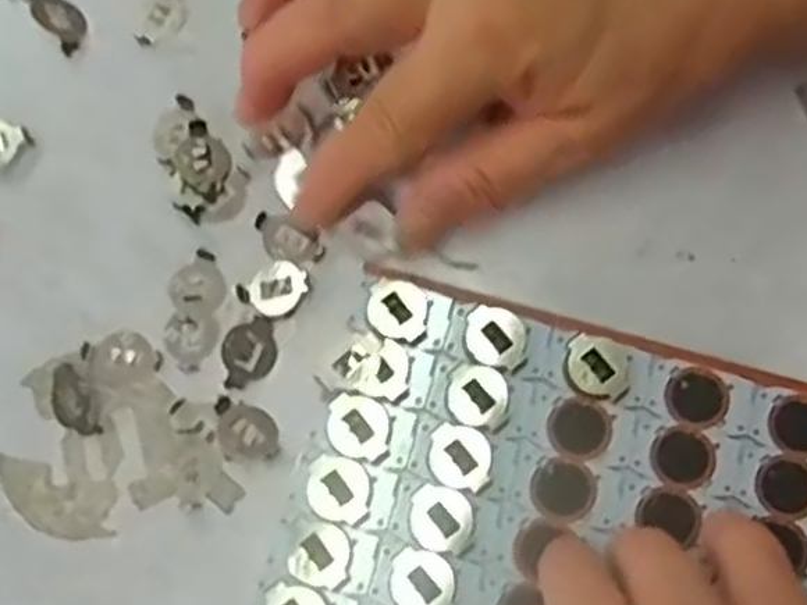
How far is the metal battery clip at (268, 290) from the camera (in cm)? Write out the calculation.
Edge pixels: (253, 309), (307, 272)
Physical size ≈ 1.9 cm
Apparent size = √((307 − 253)² + (309 − 272)²) = 65 px
Focal length ≈ 920 px
Depth = focal length × physical size / apparent size = 920 × 1.9 / 65 = 26.9 cm
